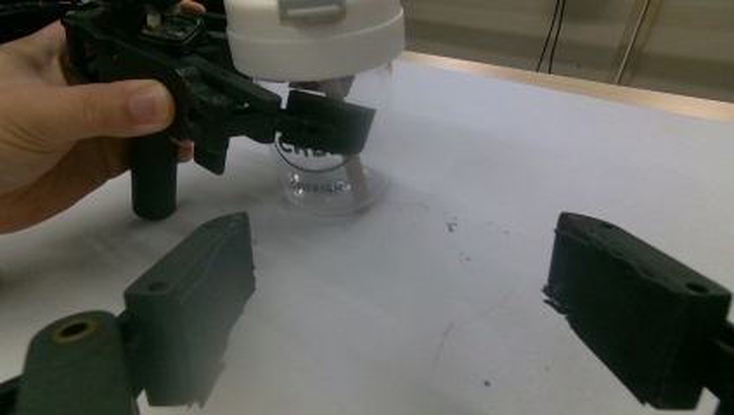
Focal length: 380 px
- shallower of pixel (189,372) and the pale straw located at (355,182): pixel (189,372)
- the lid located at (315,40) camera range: 0.144 m
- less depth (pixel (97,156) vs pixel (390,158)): pixel (97,156)
